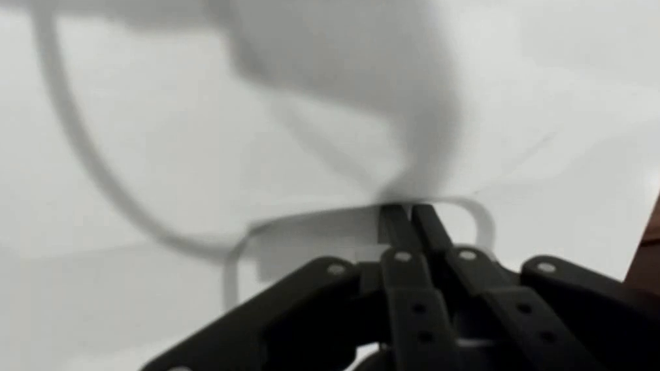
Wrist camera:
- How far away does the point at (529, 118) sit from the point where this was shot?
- Its depth is about 16.6 cm.
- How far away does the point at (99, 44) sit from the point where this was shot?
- Its depth is about 13.2 cm.
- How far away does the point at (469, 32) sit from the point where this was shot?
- Its depth is about 14.7 cm.
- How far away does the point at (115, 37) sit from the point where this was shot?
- Its depth is about 13.2 cm.
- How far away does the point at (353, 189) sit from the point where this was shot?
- Its depth is about 16.7 cm.
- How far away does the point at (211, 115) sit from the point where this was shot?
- Its depth is about 14.6 cm.
